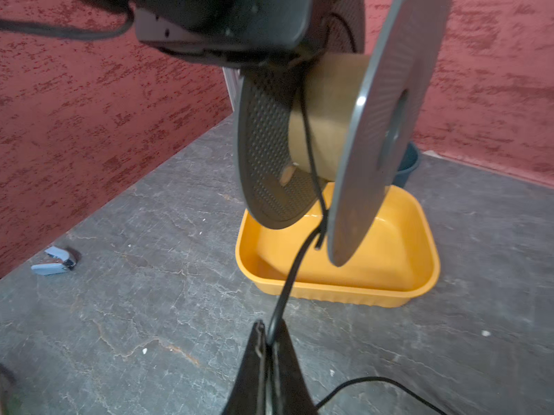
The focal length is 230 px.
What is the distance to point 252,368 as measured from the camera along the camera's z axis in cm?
6.9

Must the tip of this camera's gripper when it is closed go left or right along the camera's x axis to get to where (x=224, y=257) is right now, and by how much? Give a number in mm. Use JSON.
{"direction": "left", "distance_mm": 83}

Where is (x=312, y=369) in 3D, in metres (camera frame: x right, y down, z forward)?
(0.040, 0.178, 0.281)

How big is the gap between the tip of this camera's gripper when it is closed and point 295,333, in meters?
0.237

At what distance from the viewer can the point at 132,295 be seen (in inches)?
14.33

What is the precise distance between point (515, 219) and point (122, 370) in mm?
595

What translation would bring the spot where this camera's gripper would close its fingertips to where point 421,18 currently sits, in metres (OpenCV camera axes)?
(0.072, -0.128, 0.012)

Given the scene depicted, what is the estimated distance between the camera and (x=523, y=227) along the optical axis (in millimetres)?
363

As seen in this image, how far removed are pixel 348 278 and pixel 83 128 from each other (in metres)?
0.590

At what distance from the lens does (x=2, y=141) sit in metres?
0.387

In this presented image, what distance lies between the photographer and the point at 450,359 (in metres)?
0.275

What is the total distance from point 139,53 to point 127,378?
0.583m

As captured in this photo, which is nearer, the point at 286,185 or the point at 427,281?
the point at 286,185

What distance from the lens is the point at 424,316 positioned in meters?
0.304

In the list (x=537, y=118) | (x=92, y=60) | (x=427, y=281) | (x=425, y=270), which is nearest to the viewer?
(x=427, y=281)

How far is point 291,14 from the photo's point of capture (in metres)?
0.071

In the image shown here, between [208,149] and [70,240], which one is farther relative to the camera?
[208,149]

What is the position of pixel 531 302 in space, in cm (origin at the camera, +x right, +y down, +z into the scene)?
(30.6, 10.7, 30.2)

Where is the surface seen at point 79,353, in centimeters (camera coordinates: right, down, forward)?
(-27.7, 19.2, 31.8)

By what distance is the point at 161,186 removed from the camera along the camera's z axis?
526 mm

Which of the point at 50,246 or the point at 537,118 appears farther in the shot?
the point at 50,246

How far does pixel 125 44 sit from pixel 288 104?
53.1 centimetres

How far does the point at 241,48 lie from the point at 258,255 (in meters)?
0.319

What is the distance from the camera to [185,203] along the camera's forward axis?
1.573ft

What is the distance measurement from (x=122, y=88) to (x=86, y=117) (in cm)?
9.8

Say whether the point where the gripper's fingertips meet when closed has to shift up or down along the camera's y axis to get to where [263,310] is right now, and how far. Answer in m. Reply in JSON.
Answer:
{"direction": "down", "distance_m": 0.086}

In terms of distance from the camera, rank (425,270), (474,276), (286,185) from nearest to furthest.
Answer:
(286,185) → (425,270) → (474,276)
